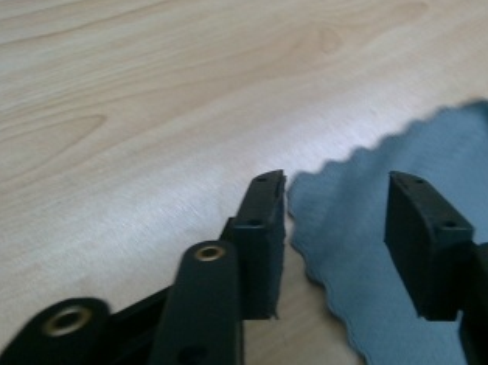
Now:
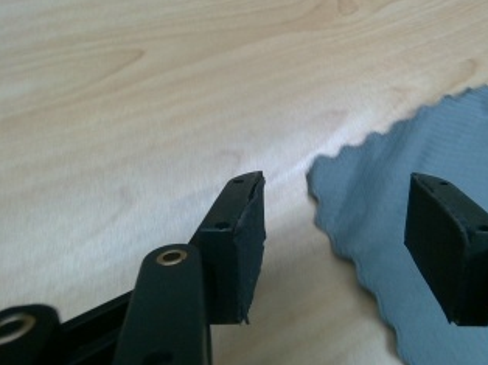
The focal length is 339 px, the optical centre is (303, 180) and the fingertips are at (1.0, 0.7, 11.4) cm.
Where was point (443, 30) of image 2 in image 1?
[441, 62]
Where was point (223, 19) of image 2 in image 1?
[191, 70]
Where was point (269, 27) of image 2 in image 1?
[242, 75]
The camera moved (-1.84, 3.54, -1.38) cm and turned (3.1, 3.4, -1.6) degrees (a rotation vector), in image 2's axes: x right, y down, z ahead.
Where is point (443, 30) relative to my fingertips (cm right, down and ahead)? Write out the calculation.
In image 1: (441, 62)
Lens distortion: small
Without the rotation = (441, 62) rotated by (-3.1, -3.4, 1.6) degrees = (419, 88)
Parallax in y = 88 - 30 = 58 px
Pixels from centre = 88 - 180 = -92 px
Depth = (focal length * move down - pixels from centre * move ahead) / parallax = (339 * 3.54 - (-92) * (-1.38)) / 58 = (1200.06 - 126.96) / 58 = 1073.1 / 58 = 18.5 cm
Right of the camera ≈ 7.7 cm
Down from the camera ≈ -8.3 cm
From the fingertips = (right, down, depth) - fingertips = (7.7, -8.3, 18.5) - (1.0, 0.7, 11.4) = (6.7, -9.0, 7.1) cm
Between the fingers? no
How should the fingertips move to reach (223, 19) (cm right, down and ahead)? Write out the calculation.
In image 1: (191, 70)
Lens distortion: small
Without the rotation = (191, 70) rotated by (-3.1, -3.4, 1.6) degrees = (173, 84)
Parallax in y = 84 - 19 = 65 px
Pixels from centre = 84 - 180 = -96 px
Depth = (focal length * move down - pixels from centre * move ahead) / parallax = (339 * 3.54 - (-96) * (-1.38)) / 65 = (1200.06 - 132.48) / 65 = 1067.58 / 65 = 16.4 cm
Right of the camera = (x - centre x) * depth / focal length = (223 - 303) * 16.4 / 339 = -3.9 cm
Down from the camera = (y - centre y) * depth / focal length = (19 - 180) * 16.4 / 339 = -7.8 cm
From the fingertips = (right, down, depth) - fingertips = (-3.9, -7.8, 16.4) - (1.0, 0.7, 11.4) = (-4.9, -8.5, 5.0) cm
Between the fingers? no
